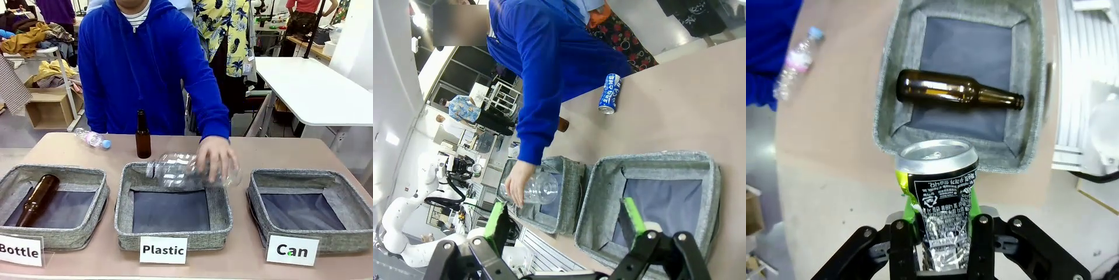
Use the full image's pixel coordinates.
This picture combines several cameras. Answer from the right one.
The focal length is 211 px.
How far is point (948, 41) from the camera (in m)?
0.337
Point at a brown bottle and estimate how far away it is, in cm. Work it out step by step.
Location: (959, 92)
Endpoints: (959, 105), (961, 76)
Span in the image = √((961 − 959)² + (105 − 76)²) = 29 px
True span ≈ 4.4 cm
Distance from the camera = focal length × true span / span in the image = 211 × 4.4 / 29 = 32.0 cm
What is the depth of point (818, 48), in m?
0.382
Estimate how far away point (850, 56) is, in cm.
37.1
